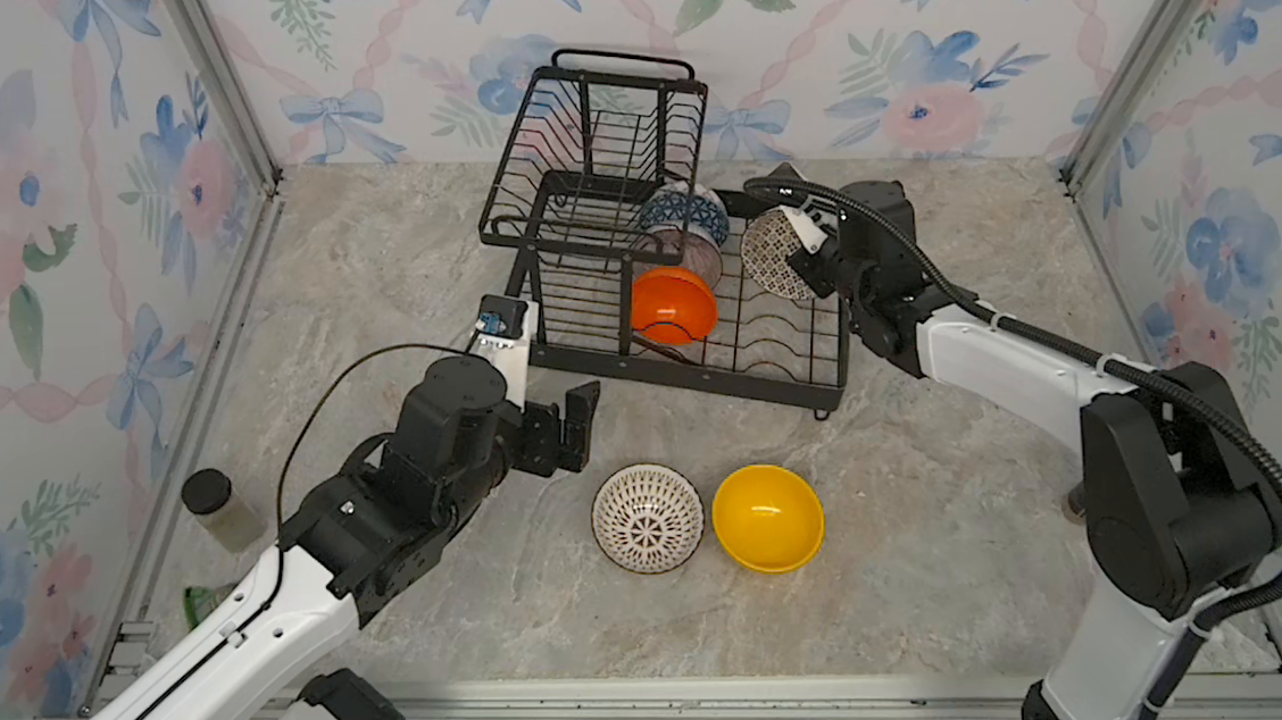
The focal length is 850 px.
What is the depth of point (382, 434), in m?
0.580
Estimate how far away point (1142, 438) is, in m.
0.498
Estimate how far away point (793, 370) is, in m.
1.015
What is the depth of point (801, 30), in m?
1.093
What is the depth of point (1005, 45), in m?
1.116
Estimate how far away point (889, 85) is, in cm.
116.3
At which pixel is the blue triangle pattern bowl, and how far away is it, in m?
(689, 204), 1.112 m
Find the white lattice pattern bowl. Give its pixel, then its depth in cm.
(647, 512), 89.6 cm
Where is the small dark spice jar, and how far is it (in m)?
(206, 491), 0.823 m
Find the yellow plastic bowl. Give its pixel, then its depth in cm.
(768, 519), 86.9 cm
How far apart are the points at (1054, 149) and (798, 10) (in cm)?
47.4
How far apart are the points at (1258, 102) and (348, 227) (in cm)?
110.5
